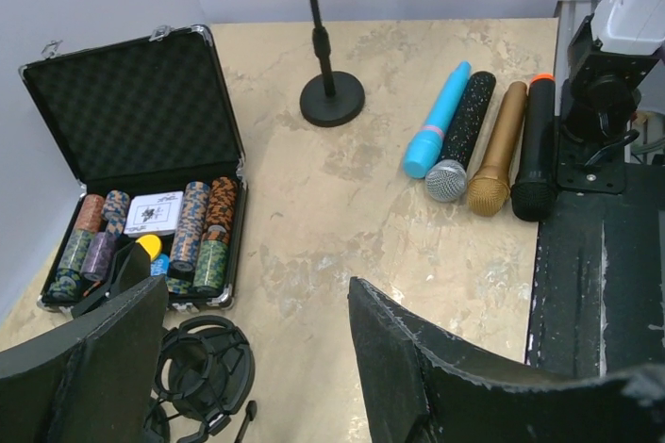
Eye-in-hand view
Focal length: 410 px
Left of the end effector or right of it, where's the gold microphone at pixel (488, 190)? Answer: Right, that's it.
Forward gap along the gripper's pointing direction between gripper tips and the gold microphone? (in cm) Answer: Estimated 27.1 cm.
